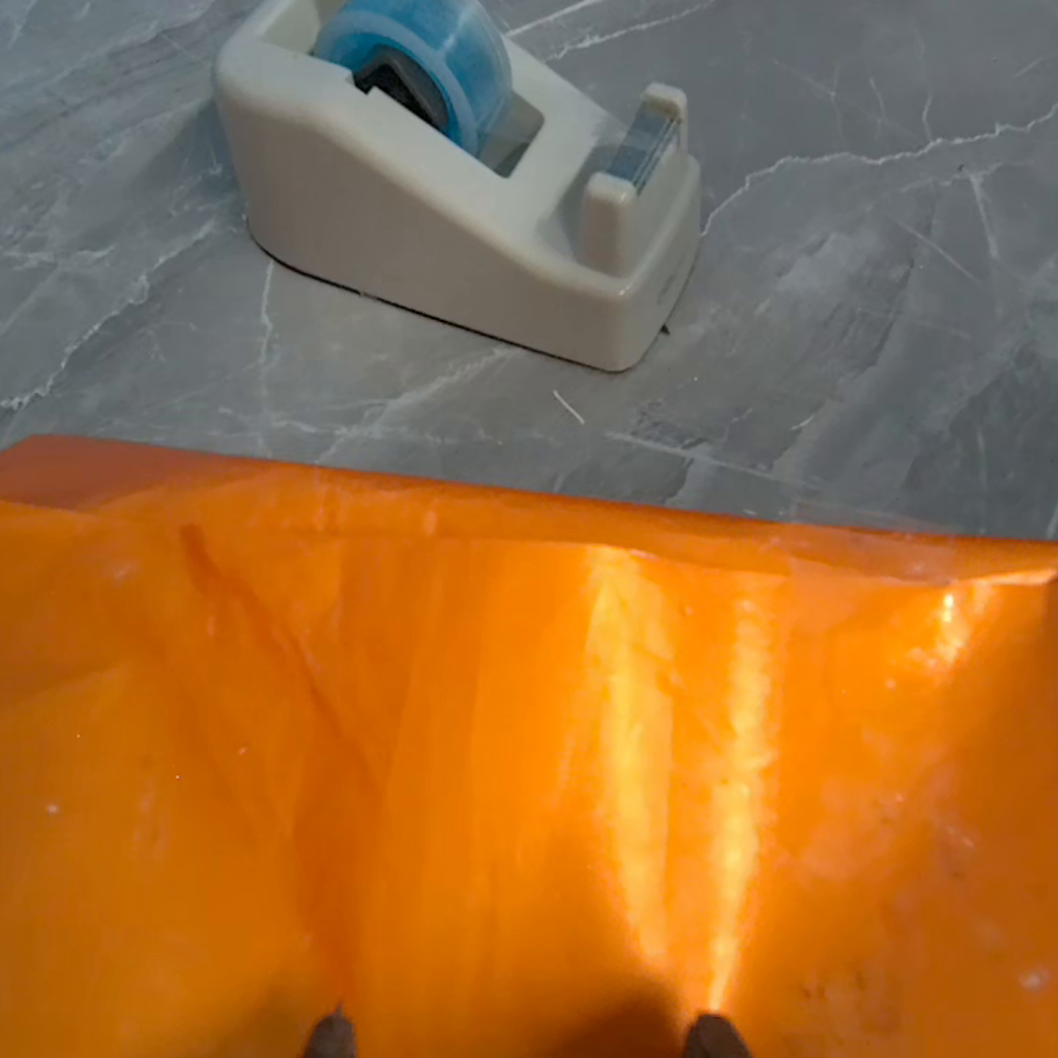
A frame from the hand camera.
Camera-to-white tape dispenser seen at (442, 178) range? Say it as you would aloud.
twenty-one centimetres

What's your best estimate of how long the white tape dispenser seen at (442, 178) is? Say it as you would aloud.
twelve centimetres

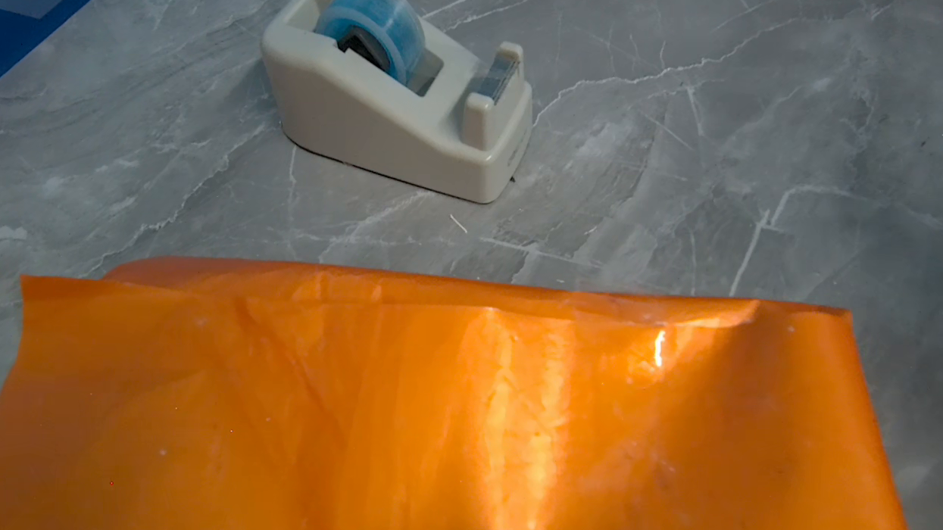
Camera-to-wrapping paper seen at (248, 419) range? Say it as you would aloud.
eleven centimetres

